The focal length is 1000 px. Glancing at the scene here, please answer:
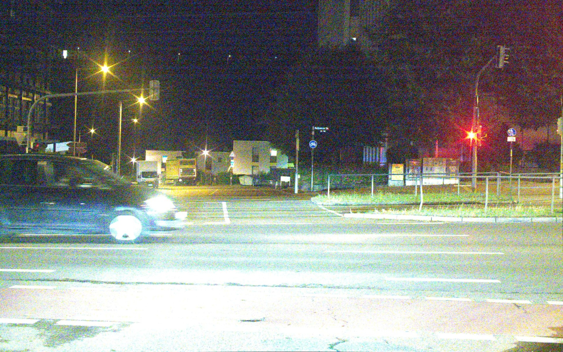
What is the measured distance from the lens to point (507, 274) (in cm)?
1430

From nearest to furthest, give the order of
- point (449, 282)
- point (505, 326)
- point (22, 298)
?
point (505, 326)
point (22, 298)
point (449, 282)

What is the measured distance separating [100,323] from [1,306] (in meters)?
1.48

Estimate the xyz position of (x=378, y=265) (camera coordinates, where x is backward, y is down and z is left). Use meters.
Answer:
(-15.29, 1.40, -1.50)

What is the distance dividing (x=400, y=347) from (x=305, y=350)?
88 cm

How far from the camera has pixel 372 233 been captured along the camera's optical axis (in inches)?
817

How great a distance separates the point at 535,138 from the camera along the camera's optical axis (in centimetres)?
6204

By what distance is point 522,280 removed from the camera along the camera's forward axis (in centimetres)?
1368

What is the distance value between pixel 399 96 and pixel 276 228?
30.3 metres

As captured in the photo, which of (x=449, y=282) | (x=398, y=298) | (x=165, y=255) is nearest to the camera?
(x=398, y=298)

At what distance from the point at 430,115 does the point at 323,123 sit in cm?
838

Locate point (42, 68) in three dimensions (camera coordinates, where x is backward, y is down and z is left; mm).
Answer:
(-74468, -7675, 17538)

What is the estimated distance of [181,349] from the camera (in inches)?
330

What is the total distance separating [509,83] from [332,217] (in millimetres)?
38342

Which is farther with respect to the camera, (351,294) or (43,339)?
(351,294)

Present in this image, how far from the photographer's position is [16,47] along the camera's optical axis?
67.2 meters

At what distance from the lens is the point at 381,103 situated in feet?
190

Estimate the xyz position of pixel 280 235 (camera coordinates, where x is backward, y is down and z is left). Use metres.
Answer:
(-20.49, 1.27, -0.02)

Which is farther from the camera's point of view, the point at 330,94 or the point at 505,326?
the point at 330,94

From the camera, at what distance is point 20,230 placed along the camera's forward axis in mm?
18212

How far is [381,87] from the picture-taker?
52.8 m

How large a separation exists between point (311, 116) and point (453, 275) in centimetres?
4521
